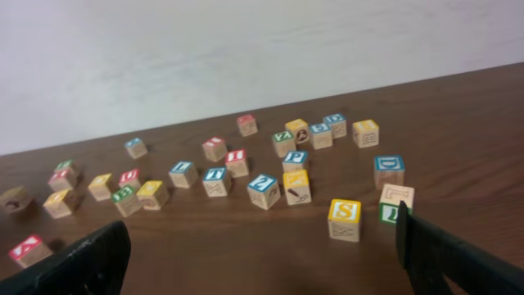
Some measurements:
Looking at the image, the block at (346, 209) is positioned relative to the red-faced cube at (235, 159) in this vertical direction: down.
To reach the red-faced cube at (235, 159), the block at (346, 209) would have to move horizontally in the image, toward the left.
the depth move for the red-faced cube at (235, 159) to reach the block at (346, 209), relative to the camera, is closer
